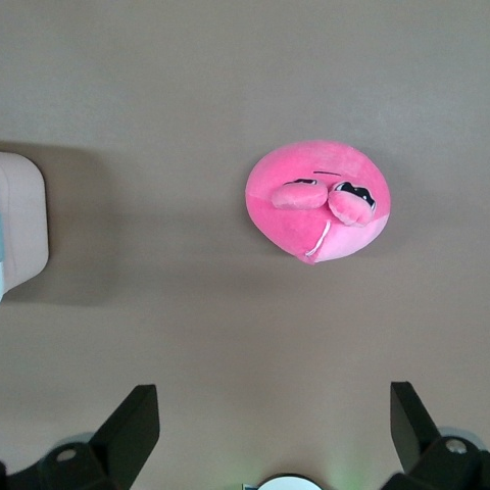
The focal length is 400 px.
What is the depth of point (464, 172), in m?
0.58
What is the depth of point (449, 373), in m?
0.65
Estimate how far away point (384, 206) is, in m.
0.51
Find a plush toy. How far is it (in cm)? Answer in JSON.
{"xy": [316, 194], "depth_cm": 41.9}
